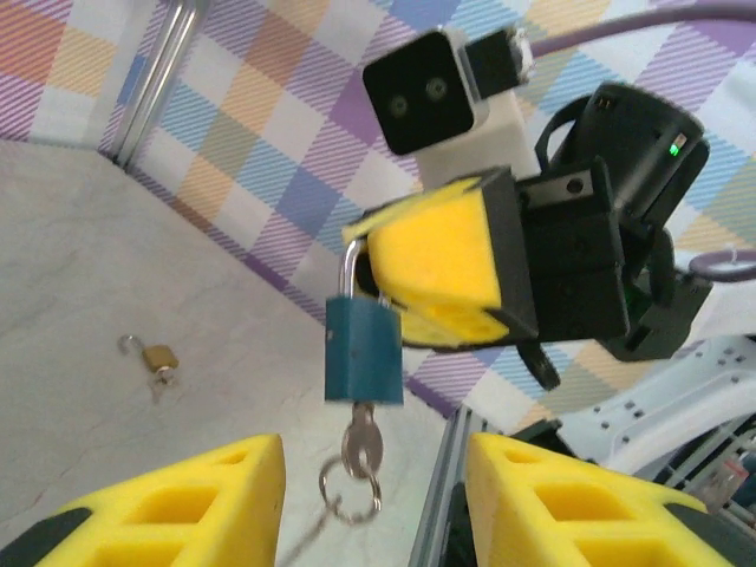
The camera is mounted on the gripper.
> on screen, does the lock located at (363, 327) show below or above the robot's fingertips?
above
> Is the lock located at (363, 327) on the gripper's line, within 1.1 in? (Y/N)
Y
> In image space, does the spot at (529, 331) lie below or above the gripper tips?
above
